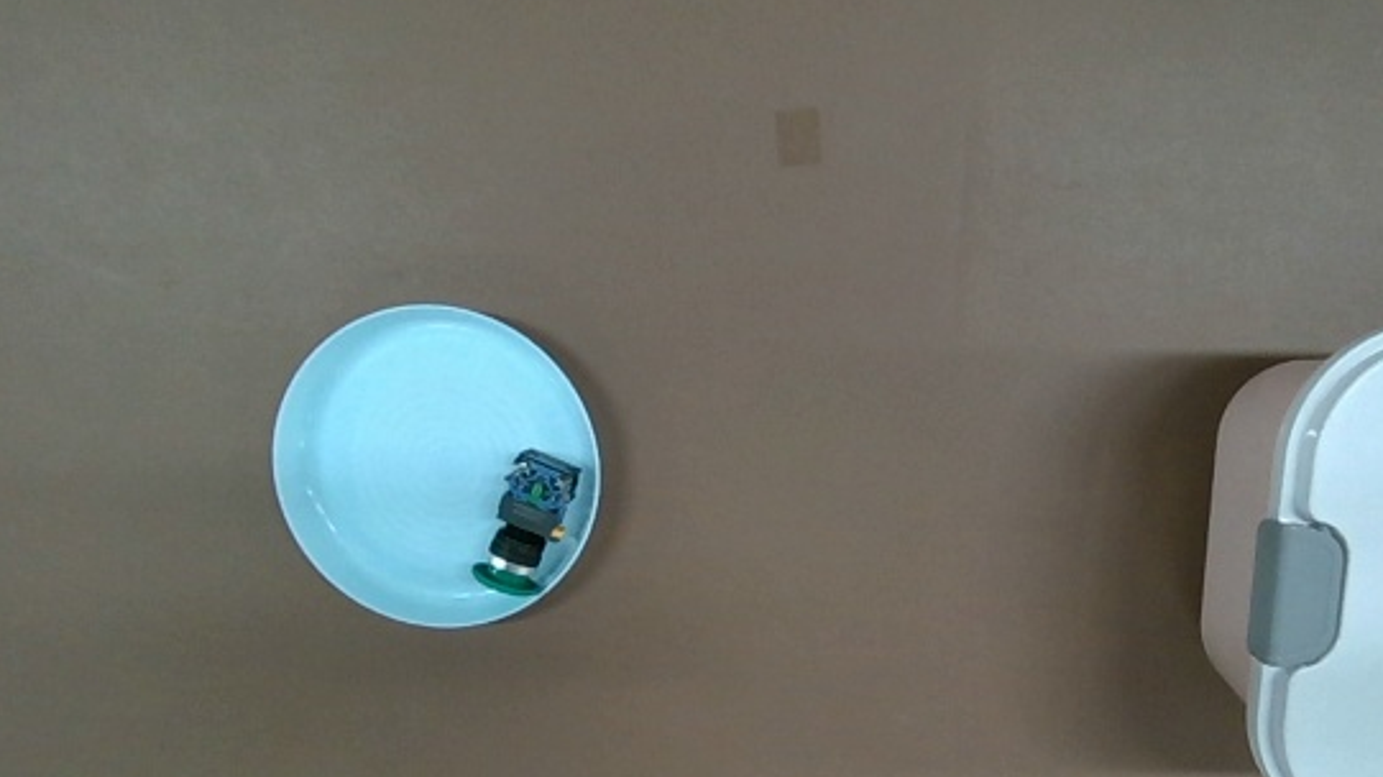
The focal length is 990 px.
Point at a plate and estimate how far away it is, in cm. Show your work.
Pixel: (405, 415)
Edge pixels: (318, 348), (555, 585)
Apparent size = √((555 − 318)² + (585 − 348)²) = 335 px
True size ≈ 18.6 cm
Depth = focal length × true size ÷ apparent size = 990 × 18.6 ÷ 335 = 55.0 cm
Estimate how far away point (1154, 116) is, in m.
0.542
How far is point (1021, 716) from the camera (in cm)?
60.7
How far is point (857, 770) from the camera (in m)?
0.614
